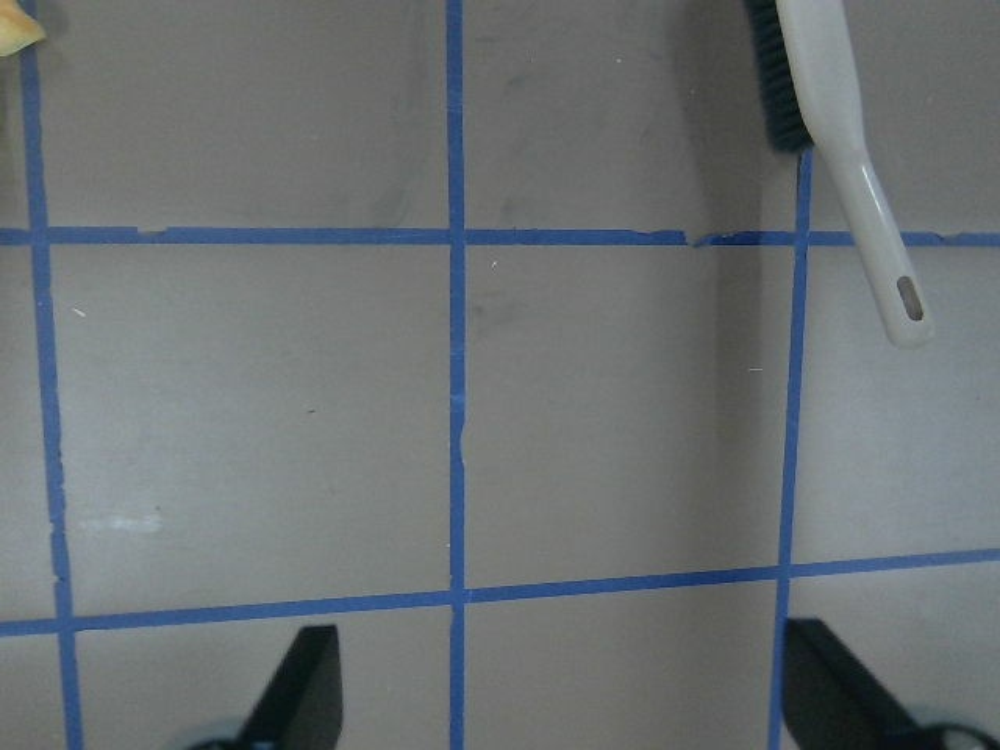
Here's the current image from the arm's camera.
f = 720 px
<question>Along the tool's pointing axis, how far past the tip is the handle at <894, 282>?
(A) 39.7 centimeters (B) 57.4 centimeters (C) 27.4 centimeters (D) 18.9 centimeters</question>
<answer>(C) 27.4 centimeters</answer>
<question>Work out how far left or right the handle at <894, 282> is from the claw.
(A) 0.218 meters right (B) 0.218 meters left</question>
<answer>(A) 0.218 meters right</answer>
